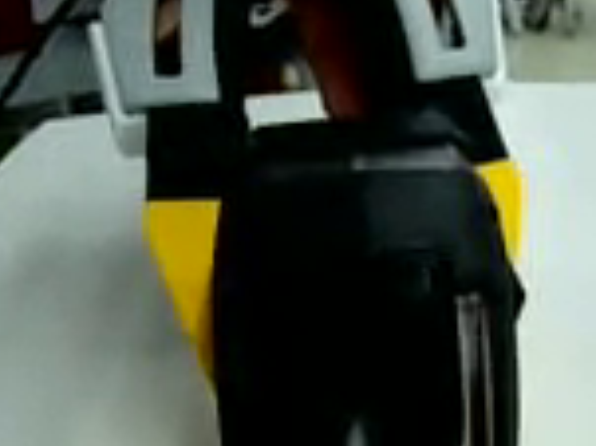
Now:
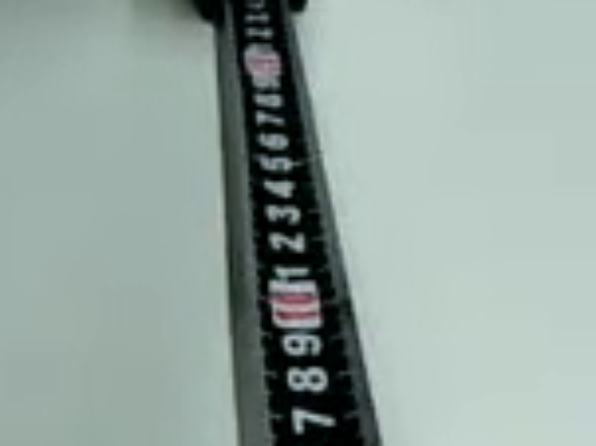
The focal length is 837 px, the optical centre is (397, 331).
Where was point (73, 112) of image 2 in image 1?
out of view
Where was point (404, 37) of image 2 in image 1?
out of view
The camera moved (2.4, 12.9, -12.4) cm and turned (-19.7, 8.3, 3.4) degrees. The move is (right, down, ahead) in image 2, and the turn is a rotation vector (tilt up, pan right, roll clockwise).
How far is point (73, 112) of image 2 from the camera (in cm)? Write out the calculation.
Match in image 1: out of view, so can't triangulate
Depth by eye ≈ 23.4 cm
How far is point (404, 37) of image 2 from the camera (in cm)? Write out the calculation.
Match in image 1: out of view, so can't triangulate
Depth by eye ≈ 26.2 cm
